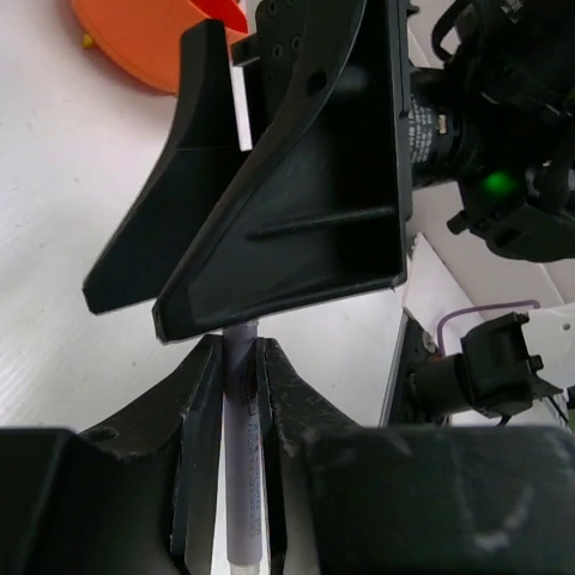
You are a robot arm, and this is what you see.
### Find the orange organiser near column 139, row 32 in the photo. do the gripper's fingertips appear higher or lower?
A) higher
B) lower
B) lower

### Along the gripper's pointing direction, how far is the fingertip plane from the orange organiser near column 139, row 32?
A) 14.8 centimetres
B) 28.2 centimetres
B) 28.2 centimetres

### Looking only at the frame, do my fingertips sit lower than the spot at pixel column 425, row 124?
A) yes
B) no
A) yes

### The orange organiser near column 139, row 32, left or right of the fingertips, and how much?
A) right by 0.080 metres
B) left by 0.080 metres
B) left by 0.080 metres

